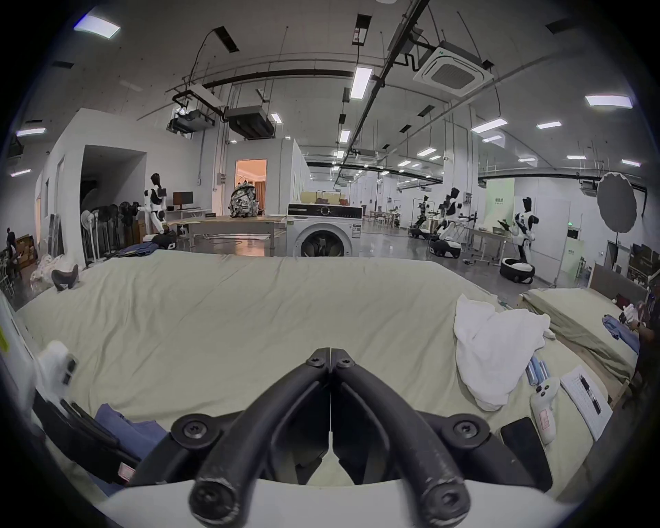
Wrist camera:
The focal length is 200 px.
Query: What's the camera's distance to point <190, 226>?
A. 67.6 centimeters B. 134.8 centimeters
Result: B
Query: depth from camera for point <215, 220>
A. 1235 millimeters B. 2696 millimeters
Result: A
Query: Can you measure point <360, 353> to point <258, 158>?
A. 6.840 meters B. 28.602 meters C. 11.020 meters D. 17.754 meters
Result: A
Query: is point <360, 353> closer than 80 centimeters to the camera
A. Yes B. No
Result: A
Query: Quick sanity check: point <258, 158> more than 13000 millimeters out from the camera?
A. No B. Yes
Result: A
